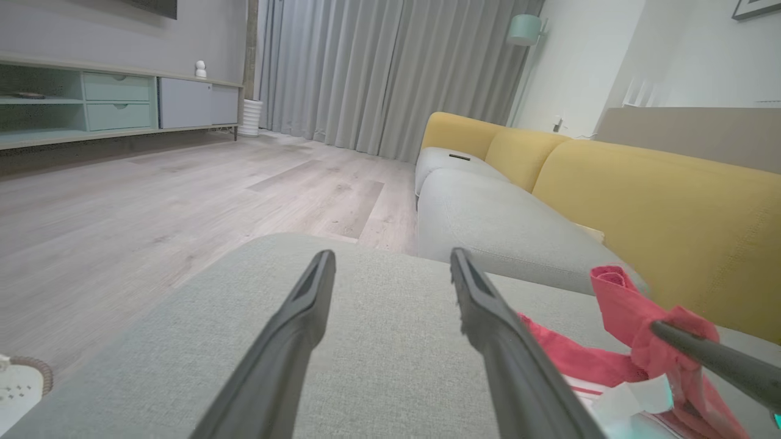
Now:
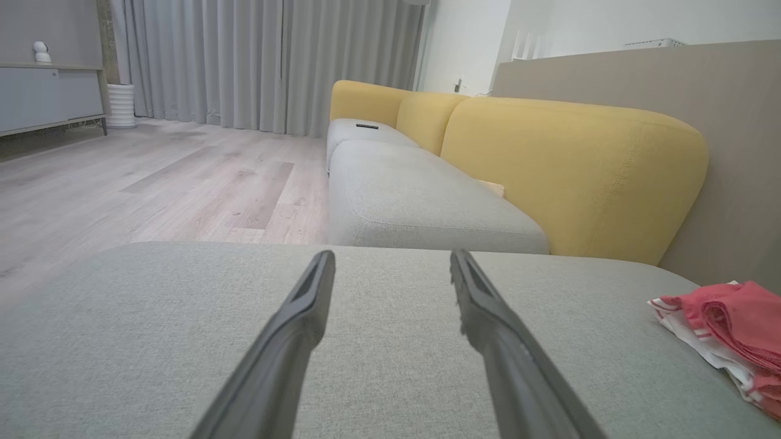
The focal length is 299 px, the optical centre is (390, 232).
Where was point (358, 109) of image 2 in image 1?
[451, 140]
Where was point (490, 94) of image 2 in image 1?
[594, 137]
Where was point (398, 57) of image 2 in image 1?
[496, 94]
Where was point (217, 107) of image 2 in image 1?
[324, 127]
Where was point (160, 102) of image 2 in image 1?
[279, 118]
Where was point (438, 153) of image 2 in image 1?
[530, 191]
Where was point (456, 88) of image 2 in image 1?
[556, 128]
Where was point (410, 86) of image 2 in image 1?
[504, 122]
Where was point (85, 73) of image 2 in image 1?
[230, 89]
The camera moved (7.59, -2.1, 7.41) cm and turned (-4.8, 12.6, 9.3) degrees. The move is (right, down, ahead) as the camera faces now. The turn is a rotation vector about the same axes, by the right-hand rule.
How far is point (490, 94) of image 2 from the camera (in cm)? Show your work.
In image 1: (594, 137)
Lens distortion: small
Corrected for the turn = (594, 137) rotated by (4.8, -12.6, -9.3) degrees = (496, 96)
Shift in x = 496 - 490 = 6 px, too small to triangulate
Estimated depth ~ 185.9 cm
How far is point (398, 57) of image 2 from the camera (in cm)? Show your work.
In image 1: (496, 94)
Lens distortion: small
Corrected for the turn = (496, 94) rotated by (4.8, -12.6, -9.3) degrees = (404, 59)
Shift in x = 404 - 398 = 6 px, too small to triangulate
Estimated depth ~ 343.4 cm
